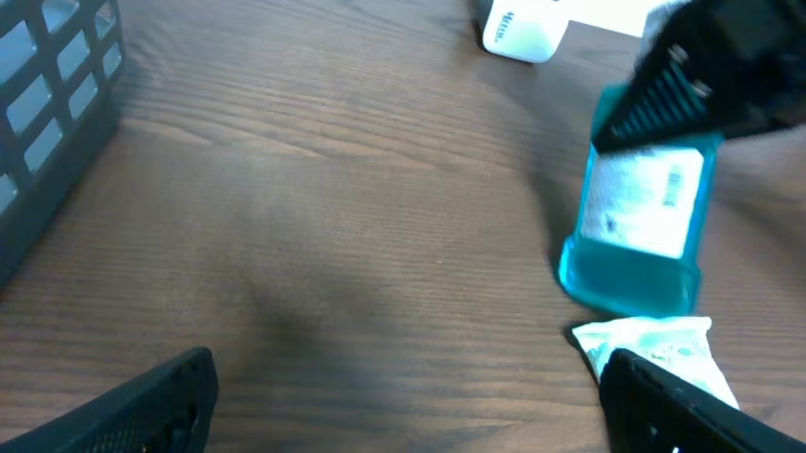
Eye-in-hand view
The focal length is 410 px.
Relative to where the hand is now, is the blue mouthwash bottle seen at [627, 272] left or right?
right

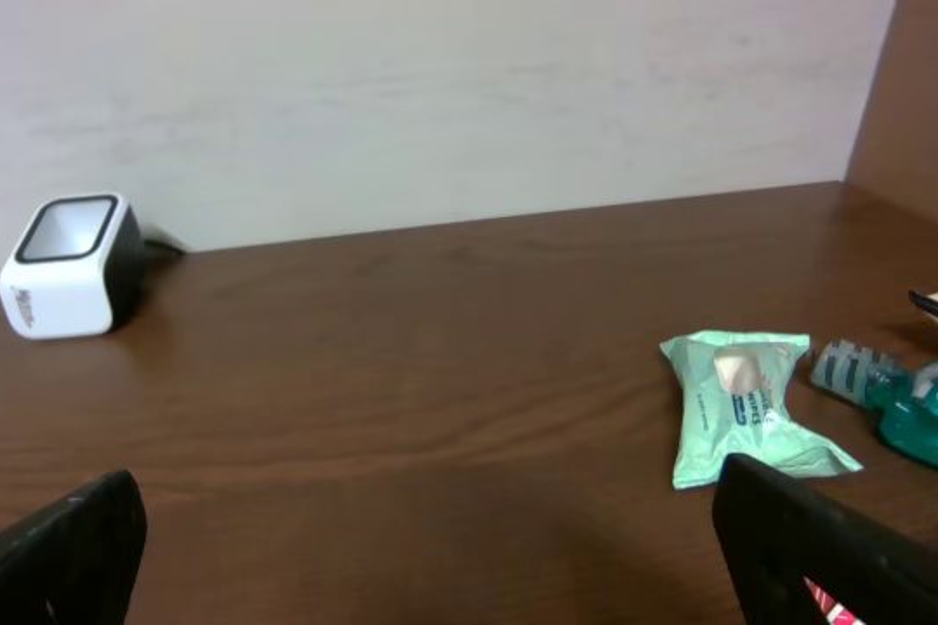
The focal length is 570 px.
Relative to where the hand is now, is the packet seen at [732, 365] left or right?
right

